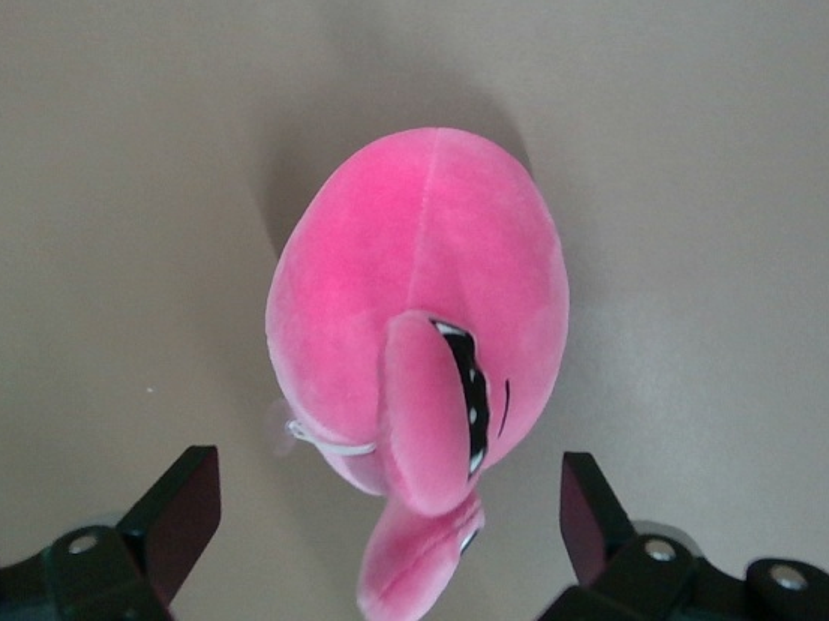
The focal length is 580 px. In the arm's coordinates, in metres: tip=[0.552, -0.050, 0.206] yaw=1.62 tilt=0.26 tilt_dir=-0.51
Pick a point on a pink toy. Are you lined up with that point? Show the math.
Pink toy: at (408, 369)
Where the gripper would land: (392, 480)
Error right in the picture ≈ 0.004 m
Error up in the picture ≈ 0.031 m
Picture right, in the arm's axes = (cos(yaw), sin(yaw)) = (cos(1.62), sin(1.62)) = (-0.049, 0.999)
Picture up, in the arm's axes = (-sin(yaw), cos(yaw)) = (-0.999, -0.049)
Move = error right × picture right + error up × picture up = 0.004 × (-0.049, 0.999) + 0.031 × (-0.999, -0.049) = (-0.031, 0.002) m
Target = tip + move = (0.552, -0.050) + (-0.031, 0.002) = (0.521, -0.048) m
Length of the move = √((-0.031)² + 0.002²) = 0.031 m
Lined up (within 0.02 m)? 0.031 ≥ 0.02, so no
